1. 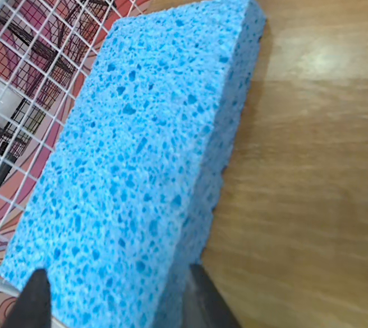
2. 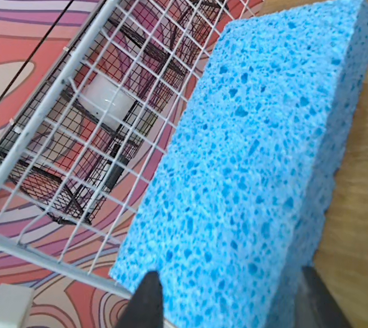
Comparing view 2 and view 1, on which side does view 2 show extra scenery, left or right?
Left
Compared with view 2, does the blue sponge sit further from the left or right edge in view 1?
Right
